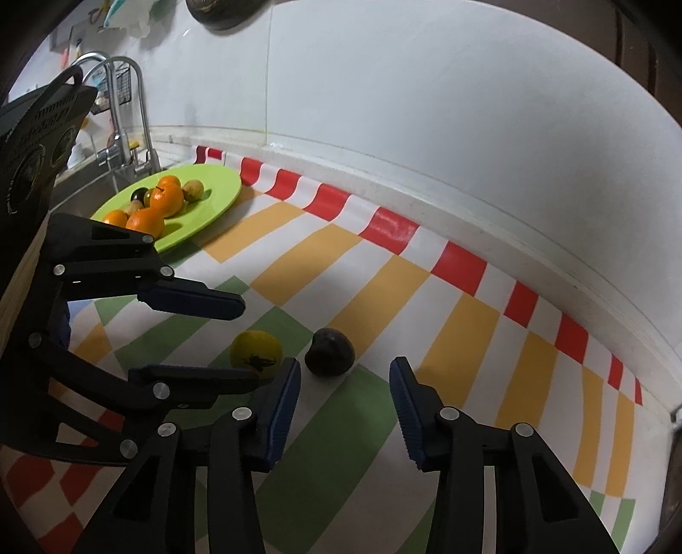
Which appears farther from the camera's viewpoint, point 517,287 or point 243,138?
point 243,138

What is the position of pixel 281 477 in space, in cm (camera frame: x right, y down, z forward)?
(-3.1, 9.1, 10.4)

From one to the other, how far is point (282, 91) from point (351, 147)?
114mm

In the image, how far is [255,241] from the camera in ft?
0.721

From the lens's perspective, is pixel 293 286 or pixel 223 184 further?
pixel 223 184

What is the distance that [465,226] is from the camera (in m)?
0.208

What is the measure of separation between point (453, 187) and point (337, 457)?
224 mm

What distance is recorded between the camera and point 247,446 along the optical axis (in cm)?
6.4

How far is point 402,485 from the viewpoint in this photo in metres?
0.105

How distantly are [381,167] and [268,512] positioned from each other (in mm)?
279

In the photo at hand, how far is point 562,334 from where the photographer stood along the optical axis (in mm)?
173

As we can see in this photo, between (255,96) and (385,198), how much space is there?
222mm

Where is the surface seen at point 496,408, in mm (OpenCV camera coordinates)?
(97, 74, 136)

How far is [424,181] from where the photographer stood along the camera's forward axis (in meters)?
0.219

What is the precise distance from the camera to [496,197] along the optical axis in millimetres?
189

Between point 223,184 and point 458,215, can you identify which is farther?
point 223,184

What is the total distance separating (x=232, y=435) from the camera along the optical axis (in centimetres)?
6.4

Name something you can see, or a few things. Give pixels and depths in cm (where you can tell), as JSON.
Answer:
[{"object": "yellow fruit", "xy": [257, 350], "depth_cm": 12.6}, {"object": "faucet", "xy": [141, 113]}, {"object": "dark fruit", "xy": [329, 352], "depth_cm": 13.3}]
